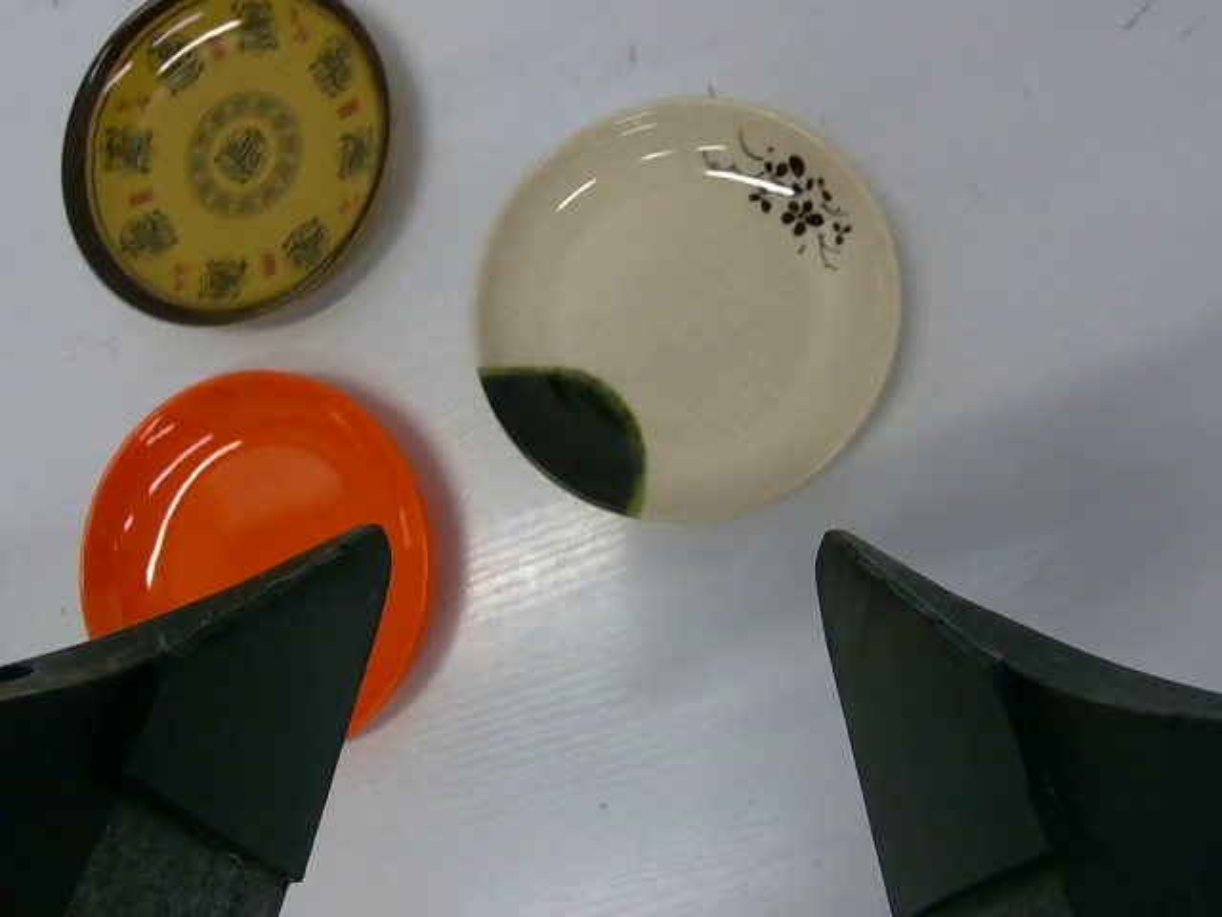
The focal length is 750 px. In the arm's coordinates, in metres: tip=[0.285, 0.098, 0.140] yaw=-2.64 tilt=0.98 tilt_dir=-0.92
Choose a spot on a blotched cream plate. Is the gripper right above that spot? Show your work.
Blotched cream plate: at (694, 306)
Spot straight below the gripper: (692, 538)
Offset right in the image ≈ 0.001 m
Offset up in the image ≈ 0.085 m
Image right, in the arm's axes = (cos(yaw), sin(yaw)) = (cos(-2.64), sin(-2.64)) = (-0.877, -0.481)
Image up, in the arm's axes = (-sin(yaw), cos(yaw)) = (0.481, -0.877)
Move = offset right × image right + offset up × image up = 0.001 × (-0.877, -0.481) + 0.085 × (0.481, -0.877) = (0.040, -0.075) m
New position = tip + move = (0.285, 0.098) + (0.040, -0.075) = (0.325, 0.023) m
Length of the move = √(0.040² + (-0.075)²) = 0.085 m
Lined up (within 0.02 m)? 0.085 ≥ 0.02, so no
